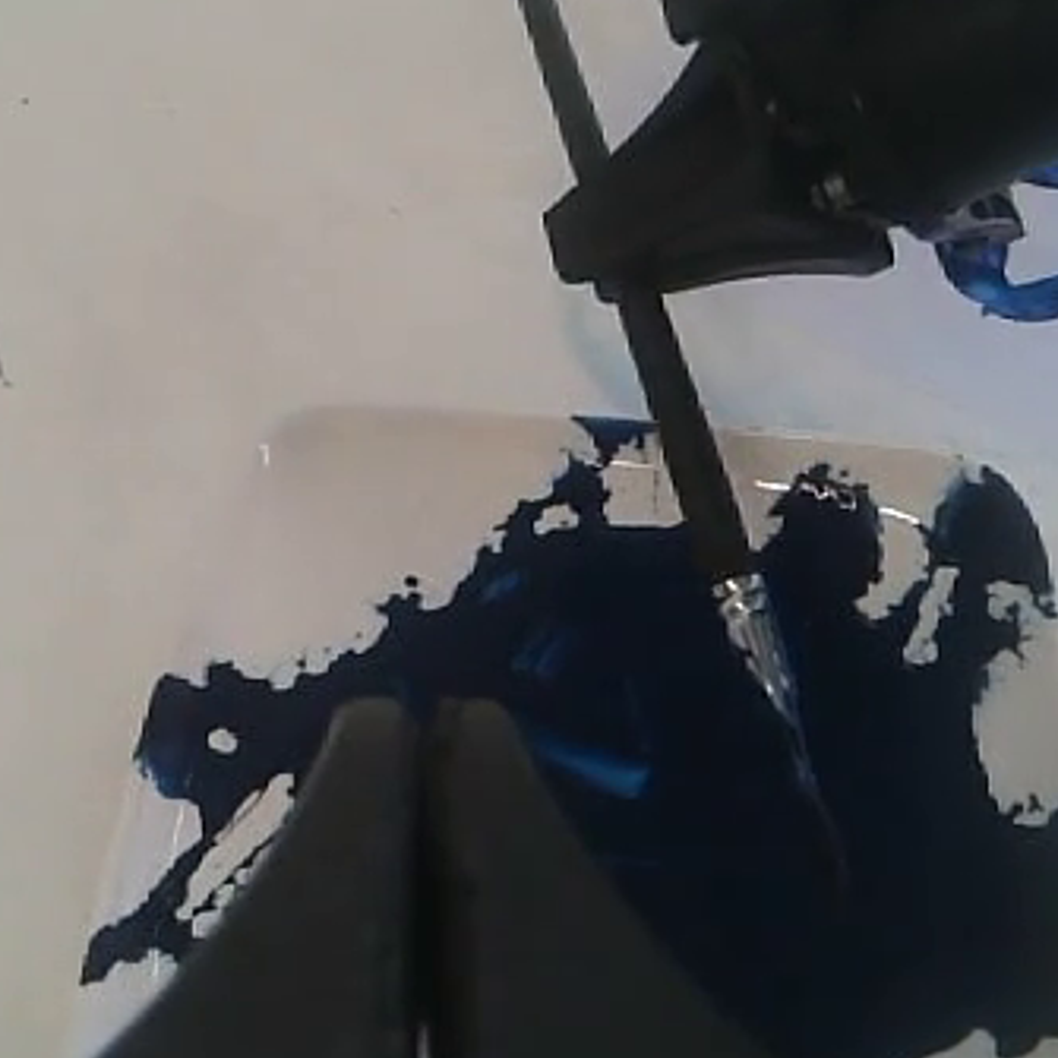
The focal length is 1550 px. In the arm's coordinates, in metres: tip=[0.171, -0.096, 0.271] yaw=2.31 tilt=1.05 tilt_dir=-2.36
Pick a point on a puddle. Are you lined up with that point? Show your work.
Puddle: pixel (664, 756)
Going straight down, the gripper lands: below the image
Offset right in the image ≈ 0.048 m
Offset up in the image ≈ 0.142 m
Image right, in the arm's axes = (cos(yaw), sin(yaw)) = (cos(2.31), sin(2.31)) = (-0.674, 0.739)
Image up, in the arm's axes = (-sin(yaw), cos(yaw)) = (-0.739, -0.674)
Move = offset right × image right + offset up × image up = 0.048 × (-0.674, 0.739) + 0.142 × (-0.739, -0.674) = (-0.137, -0.060) m
Goal = tip + move = (0.171, -0.096) + (-0.137, -0.060) = (0.034, -0.156) m
Length of the move = √((-0.137)² + (-0.060)²) = 0.150 m
Lined up (within 0.02 m)? 0.150 ≥ 0.02, so no
